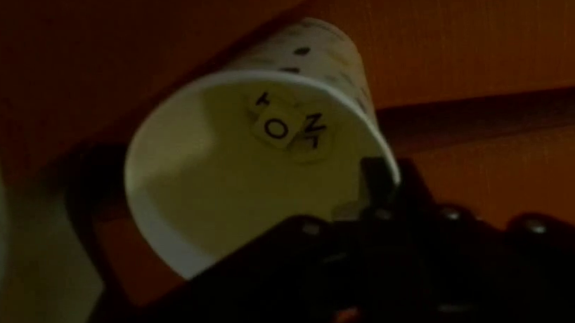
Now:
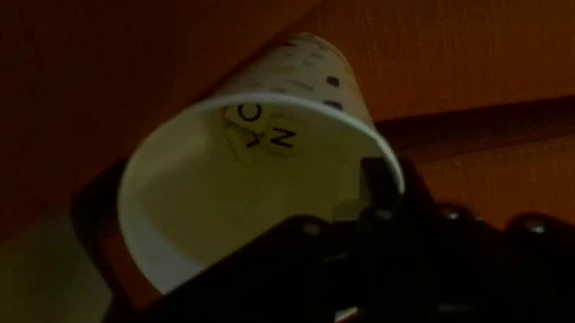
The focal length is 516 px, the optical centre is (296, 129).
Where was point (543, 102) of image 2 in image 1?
[535, 95]
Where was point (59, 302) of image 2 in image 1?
[52, 288]
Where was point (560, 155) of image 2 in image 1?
[552, 146]
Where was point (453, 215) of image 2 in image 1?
on the gripper
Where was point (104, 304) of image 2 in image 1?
[96, 294]
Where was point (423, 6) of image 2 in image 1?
out of view
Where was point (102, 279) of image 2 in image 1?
[95, 270]
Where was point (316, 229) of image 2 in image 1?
on the gripper
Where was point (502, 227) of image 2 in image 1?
on the gripper
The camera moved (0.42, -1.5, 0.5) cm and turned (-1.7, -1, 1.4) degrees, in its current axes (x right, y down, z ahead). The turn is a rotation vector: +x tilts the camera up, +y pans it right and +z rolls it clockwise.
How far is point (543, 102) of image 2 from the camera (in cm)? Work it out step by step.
Same point in image 1: (535, 95)
Lens distortion: small
With the camera's turn undone = (535, 95) rotated by (1.7, 1, -1.4) degrees = (546, 73)
Parallax in y = 73 − 102 = -29 px
Pixels from centre = 73 − 129 = -56 px
Depth = (focal length × move down − pixels from centre × move ahead) / parallax = (516 × (-1.5) − (-56) × 0.5) / (-29) = (-774 − (-28)) / (-29) = -746 / (-29) = 25.7 cm
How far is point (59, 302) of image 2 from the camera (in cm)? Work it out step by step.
Same point in image 1: (52, 288)
Lens distortion: small
With the camera's turn undone = (52, 288) rotated by (1.7, 1, -1.4) degrees = (69, 276)
Parallax in y = 276 − 302 = -26 px
Pixels from centre = 276 − 129 = 147 px
Depth = (focal length × move down − pixels from centre × move ahead) / parallax = (516 × (-1.5) − 147 × 0.5) / (-26) = (-774 − 73.5) / (-26) = -847.5 / (-26) = 32.6 cm
